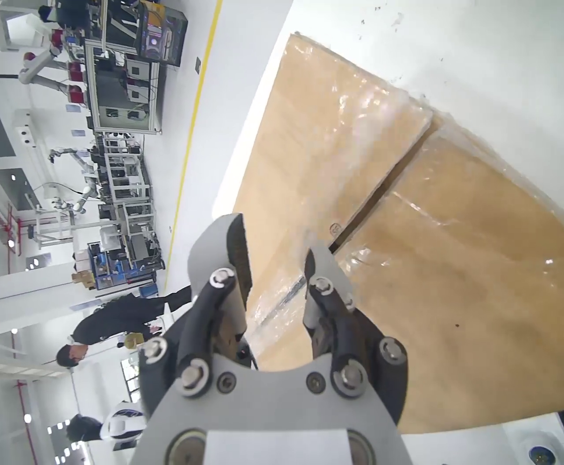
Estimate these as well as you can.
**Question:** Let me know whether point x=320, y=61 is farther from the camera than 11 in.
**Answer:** no

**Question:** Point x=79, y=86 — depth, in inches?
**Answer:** 103.6 in

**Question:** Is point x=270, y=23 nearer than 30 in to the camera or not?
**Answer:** no

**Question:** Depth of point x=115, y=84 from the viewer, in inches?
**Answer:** 102.8 in

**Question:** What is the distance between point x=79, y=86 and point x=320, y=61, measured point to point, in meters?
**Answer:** 4.146 m

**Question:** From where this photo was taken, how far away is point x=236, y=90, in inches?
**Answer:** 60.2 in

